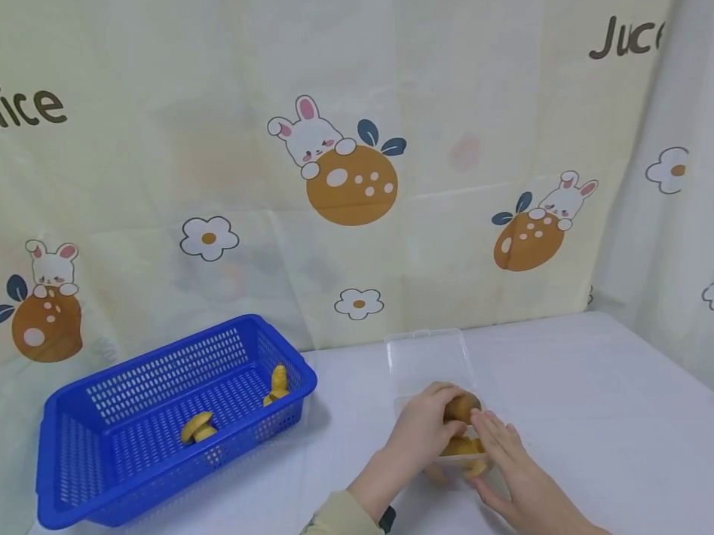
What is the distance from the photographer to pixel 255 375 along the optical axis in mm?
707

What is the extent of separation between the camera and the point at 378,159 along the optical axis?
0.524 m

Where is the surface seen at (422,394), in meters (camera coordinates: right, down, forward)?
(0.078, 0.171, 0.447)

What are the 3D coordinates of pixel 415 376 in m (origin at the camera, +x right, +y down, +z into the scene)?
(0.101, 0.207, 0.636)

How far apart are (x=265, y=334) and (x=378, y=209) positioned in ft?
1.067

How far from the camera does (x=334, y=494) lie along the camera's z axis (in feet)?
1.269

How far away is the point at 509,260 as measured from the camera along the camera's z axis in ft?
2.252

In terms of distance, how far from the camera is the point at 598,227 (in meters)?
0.674

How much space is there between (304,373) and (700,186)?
28.70 inches

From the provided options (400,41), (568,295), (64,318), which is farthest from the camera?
(568,295)

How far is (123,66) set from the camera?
0.446m

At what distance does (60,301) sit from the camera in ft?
1.934

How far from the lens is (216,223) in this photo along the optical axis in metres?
0.589

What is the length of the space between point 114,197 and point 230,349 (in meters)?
0.360

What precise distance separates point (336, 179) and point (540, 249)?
405mm

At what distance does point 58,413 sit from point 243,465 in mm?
279

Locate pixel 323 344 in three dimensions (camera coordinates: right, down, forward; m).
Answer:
(-0.068, 0.173, 0.748)

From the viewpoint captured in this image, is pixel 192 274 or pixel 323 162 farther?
pixel 192 274

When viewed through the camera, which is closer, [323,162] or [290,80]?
[290,80]

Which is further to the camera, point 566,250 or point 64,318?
point 566,250

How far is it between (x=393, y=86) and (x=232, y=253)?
37.9 centimetres

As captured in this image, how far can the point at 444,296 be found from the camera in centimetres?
70.6

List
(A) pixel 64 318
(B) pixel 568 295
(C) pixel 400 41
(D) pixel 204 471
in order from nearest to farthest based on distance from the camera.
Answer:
(C) pixel 400 41 → (D) pixel 204 471 → (A) pixel 64 318 → (B) pixel 568 295
